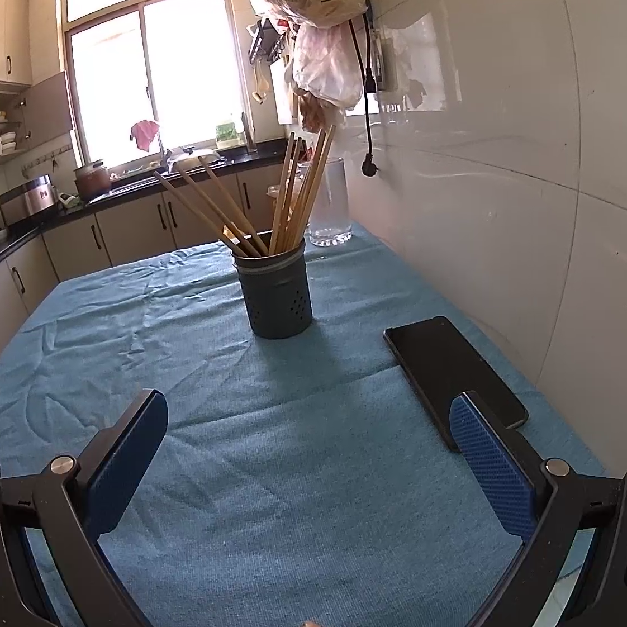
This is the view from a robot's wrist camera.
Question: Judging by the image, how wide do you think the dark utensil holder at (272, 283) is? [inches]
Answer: Best guess: 2.8 in.

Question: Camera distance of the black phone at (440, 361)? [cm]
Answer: 29.7 cm.

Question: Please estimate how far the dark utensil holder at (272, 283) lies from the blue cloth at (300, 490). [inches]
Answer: Close to 8.0 in.

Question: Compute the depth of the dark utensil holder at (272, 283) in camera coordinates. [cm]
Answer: Around 35.0 cm.

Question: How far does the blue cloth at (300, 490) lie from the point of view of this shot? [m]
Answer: About 0.214 m.

